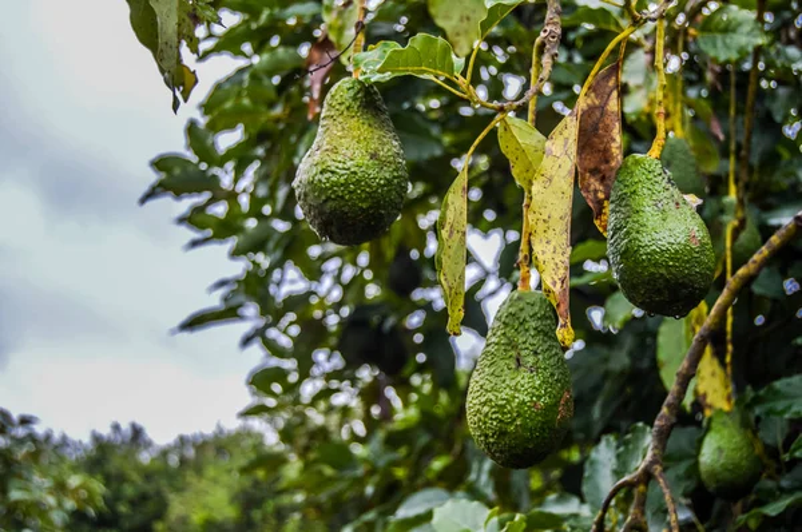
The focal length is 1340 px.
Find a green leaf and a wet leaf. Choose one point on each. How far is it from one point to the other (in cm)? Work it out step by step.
Green leaf: at (453, 249), depth ≈ 84.5 cm
Wet leaf: at (556, 219), depth ≈ 81.3 cm
Offset across the image ≈ 6.4 cm
Depth offset = 84.5 - 81.3 = 3.2 cm
Total distance = √(offset across the image² + depth offset²) = √(6.4² + 3.2²) = 7.2 cm
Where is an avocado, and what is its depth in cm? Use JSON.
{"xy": [520, 385], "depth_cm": 83.2}
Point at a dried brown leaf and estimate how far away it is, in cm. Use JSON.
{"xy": [600, 142], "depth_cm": 86.9}
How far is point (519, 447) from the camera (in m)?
0.823
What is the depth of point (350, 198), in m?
0.859
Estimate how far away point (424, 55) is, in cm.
84.3
